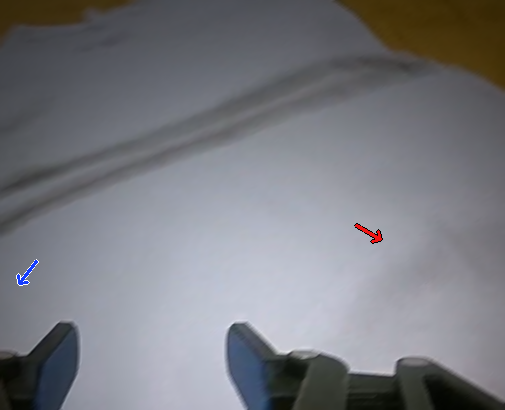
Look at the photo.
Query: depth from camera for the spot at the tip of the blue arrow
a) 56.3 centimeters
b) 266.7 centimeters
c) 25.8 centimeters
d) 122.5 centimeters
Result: c)
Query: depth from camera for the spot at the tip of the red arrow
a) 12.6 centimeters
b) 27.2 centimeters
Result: b)
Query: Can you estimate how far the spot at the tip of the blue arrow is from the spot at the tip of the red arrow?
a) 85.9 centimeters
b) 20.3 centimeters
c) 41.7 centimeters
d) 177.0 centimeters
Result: b)
